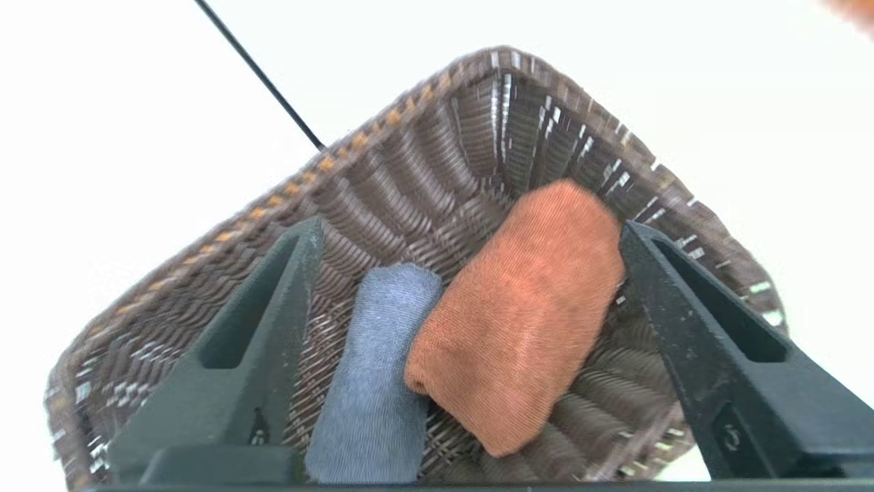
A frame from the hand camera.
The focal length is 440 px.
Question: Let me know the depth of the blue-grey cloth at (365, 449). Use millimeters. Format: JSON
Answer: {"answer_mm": 217}

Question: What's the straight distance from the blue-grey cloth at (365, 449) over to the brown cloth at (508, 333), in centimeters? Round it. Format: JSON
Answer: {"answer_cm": 9}

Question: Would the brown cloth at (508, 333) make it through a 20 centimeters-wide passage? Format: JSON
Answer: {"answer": true}

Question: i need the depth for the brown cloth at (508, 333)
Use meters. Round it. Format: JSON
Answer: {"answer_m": 0.20}

